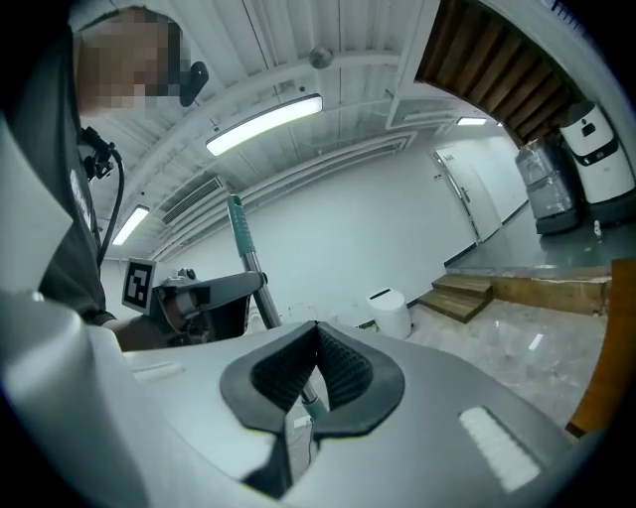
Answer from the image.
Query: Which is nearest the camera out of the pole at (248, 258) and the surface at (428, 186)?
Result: The pole at (248, 258)
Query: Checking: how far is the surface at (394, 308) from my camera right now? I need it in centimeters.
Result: 136.1 cm
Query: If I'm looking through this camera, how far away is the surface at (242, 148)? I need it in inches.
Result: 62.4 in
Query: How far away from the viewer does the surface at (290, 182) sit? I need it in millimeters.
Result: 2250 mm
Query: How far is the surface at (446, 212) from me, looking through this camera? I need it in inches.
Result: 82.4 in
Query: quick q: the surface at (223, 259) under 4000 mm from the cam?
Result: Yes
